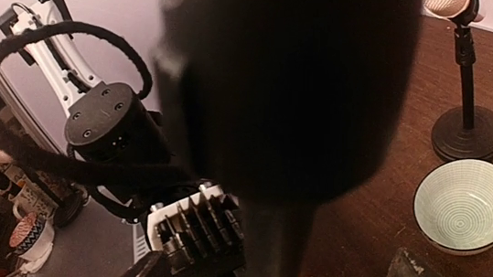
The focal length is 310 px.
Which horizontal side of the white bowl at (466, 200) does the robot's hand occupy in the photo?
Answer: Left.
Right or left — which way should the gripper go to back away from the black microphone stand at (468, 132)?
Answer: Left.
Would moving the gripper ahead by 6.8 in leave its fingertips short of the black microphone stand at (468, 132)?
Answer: Yes.
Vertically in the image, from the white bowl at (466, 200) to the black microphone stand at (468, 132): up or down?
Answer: Up.
